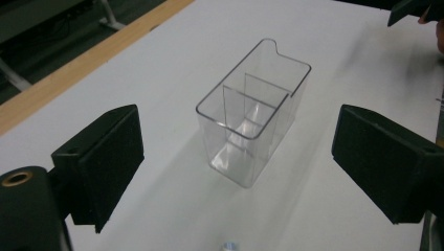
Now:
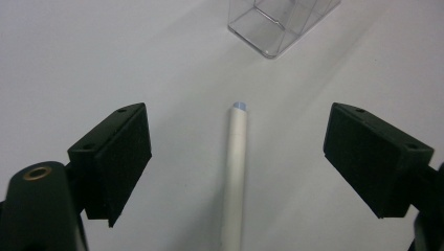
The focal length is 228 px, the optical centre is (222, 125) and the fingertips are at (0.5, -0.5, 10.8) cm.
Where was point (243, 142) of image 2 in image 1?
out of view
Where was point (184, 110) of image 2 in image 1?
out of view
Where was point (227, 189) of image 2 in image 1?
out of view
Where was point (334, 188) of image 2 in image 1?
out of view
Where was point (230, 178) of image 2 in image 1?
out of view
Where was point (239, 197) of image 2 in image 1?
out of view
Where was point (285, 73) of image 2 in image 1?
[261, 200]
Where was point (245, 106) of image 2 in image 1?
[234, 244]
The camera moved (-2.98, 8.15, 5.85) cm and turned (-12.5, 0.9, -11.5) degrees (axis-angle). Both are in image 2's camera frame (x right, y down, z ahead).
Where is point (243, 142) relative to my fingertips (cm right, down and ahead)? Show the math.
Match in image 1: out of view, so can't triangulate
Estimated depth ≈ 16.7 cm
Right of the camera = (x − centre x) × depth / focal length = (243 − 222) × 16.7 / 228 = 1.5 cm
Down from the camera = (y − centre y) × depth / focal length = (142 − 125) × 16.7 / 228 = 1.2 cm
From the fingertips = (right, down, depth) − fingertips = (1.5, 1.2, 16.7) − (0.5, -0.5, 10.8) = (1.0, 1.7, 5.9) cm
Between the fingers? no
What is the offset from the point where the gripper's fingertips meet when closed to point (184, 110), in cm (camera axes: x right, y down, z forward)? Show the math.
Match in image 1: out of view, so can't triangulate
Estimated depth ≈ 18.9 cm
Right of the camera = (x − centre x) × depth / focal length = (184 − 222) × 18.9 / 228 = -3.1 cm
Down from the camera = (y − centre y) × depth / focal length = (110 − 125) × 18.9 / 228 = -1.2 cm
From the fingertips = (right, down, depth) − fingertips = (-3.1, -1.2, 18.9) − (0.5, -0.5, 10.8) = (-3.6, -0.7, 8.1) cm
Between the fingers? no
